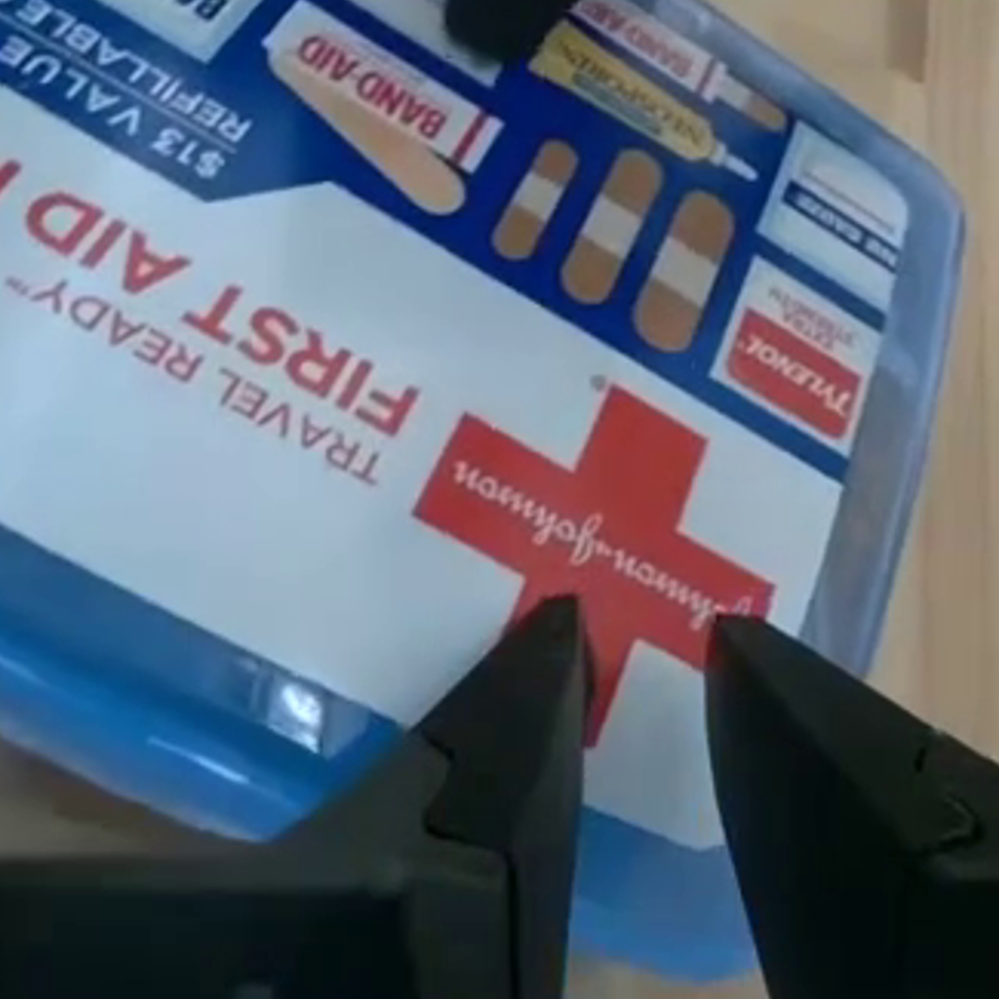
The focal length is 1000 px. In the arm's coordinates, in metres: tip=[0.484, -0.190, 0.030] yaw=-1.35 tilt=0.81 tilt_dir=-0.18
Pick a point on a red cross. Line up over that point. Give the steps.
Red cross: at (604, 536)
Spot straight below the gripper: (630, 655)
Gap right in the image ≈ -0.003 m
Gap up in the image ≈ 0.014 m
Image right, in the arm's axes = (cos(yaw), sin(yaw)) = (cos(-1.35), sin(-1.35)) = (0.219, -0.976)
Image up, in the arm's axes = (-sin(yaw), cos(yaw)) = (0.976, 0.219)
Move = gap right × image right + gap up × image up = -0.003 × (0.219, -0.976) + 0.014 × (0.976, 0.219) = (0.013, 0.006) m
Target = tip + move = (0.484, -0.190) + (0.013, 0.006) = (0.497, -0.184) m
Distance to move = √(0.013² + 0.006²) = 0.014 m
Lined up before the move (within 0.02 m)? 0.014 < 0.02, so yes
